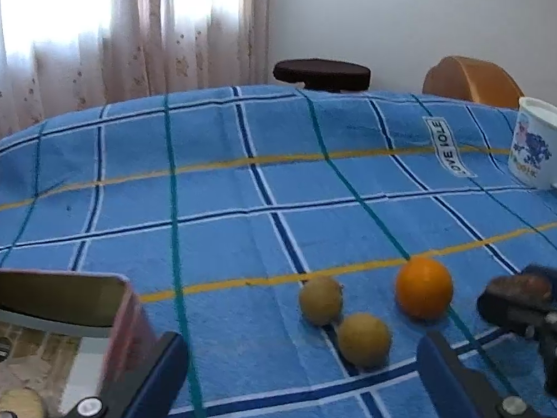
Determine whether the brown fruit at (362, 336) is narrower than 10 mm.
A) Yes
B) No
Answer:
B
